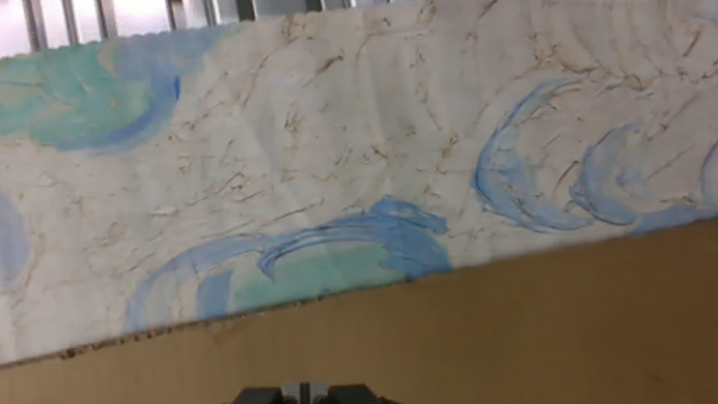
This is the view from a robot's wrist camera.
Q: Any idea how far the spot at x=701, y=158 is from the spot at x=335, y=136?
a: 9 in b: 16 in
A: a
Q: What's the range from the camera to the spot at x=19, y=377?
a: 17 in b: 25 in
A: a
Q: Need depth of the spot at x=701, y=158 from the camera.
a: 8 in b: 18 in c: 2 in d: 4 in
A: b
Q: Camera-to-spot at x=552, y=202 range?
a: 36 in b: 18 in c: 9 in d: 72 in
A: b
Q: What's the depth of the spot at x=328, y=187 in this frame?
a: 28 in b: 18 in
A: b
